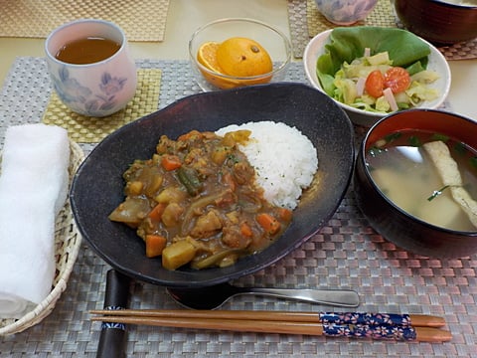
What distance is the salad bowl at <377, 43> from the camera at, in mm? 575 millimeters.
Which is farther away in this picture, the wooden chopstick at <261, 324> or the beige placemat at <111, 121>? The beige placemat.
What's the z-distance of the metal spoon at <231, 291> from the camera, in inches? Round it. 17 inches.
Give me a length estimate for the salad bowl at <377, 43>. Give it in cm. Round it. 13 centimeters.
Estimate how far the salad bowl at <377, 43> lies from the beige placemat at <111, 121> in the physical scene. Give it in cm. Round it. 25 centimeters.
